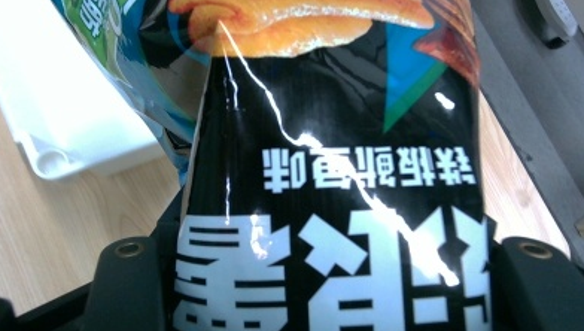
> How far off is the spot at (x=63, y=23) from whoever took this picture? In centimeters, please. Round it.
About 29 cm.
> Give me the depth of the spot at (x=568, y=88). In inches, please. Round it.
The spot at (x=568, y=88) sits about 59 in away.
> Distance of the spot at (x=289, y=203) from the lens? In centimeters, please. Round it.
Looks like 6 cm.
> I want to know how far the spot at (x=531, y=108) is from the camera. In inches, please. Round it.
It's 55 in away.
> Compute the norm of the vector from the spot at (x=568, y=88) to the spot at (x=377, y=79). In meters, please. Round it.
Roughly 1.92 m.
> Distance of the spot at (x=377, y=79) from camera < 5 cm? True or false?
False.
